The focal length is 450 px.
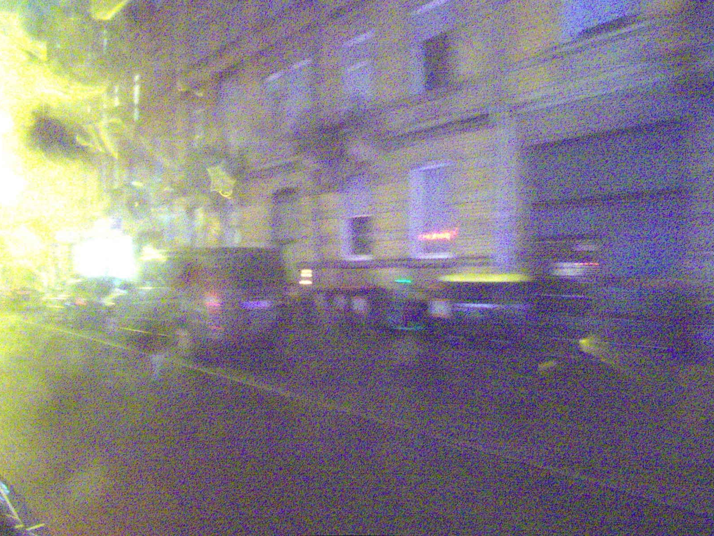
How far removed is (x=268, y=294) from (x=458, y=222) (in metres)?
4.26

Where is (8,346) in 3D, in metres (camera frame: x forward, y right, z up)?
(8.82, -6.95, -1.52)

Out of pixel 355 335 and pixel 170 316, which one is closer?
pixel 170 316

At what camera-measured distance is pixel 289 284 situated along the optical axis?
8.33 meters

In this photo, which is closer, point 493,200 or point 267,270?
point 267,270

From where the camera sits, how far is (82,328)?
1171 cm

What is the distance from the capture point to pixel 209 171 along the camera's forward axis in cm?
1368

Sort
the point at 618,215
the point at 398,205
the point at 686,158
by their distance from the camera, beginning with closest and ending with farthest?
1. the point at 686,158
2. the point at 618,215
3. the point at 398,205

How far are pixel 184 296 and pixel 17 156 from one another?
35884 mm

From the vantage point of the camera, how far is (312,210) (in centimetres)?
1238

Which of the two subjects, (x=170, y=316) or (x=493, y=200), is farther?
(x=493, y=200)

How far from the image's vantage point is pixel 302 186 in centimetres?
1261

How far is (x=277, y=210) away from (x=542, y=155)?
8.02 metres

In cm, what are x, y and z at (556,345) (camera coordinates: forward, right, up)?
(802, 357, -135)

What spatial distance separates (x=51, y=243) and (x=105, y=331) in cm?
1982

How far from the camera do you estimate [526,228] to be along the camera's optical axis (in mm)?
8576

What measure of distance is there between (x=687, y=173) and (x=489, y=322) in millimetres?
3842

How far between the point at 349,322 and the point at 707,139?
7.40 metres

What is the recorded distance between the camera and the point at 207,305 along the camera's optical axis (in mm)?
7255

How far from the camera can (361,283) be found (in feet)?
36.5

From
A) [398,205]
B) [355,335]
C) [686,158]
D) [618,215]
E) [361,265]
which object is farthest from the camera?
[361,265]

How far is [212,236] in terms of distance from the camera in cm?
1566

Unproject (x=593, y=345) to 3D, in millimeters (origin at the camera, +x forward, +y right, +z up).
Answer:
(7680, 4048, -1297)
